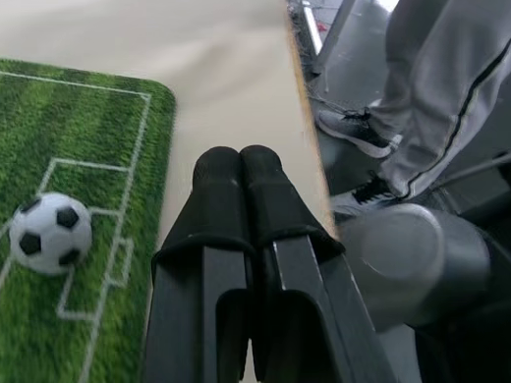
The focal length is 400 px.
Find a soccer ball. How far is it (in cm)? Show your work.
Pixel: (50, 228)
Edge pixels: (50, 192), (50, 274)
Apparent span = 274 - 192 = 82 px
Actual span ≈ 2.4 cm
Depth = focal length × actual span / apparent span = 400 × 2.4 / 82 = 11.7 cm
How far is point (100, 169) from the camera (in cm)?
15.8
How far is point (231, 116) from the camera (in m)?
0.196
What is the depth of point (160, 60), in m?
0.222
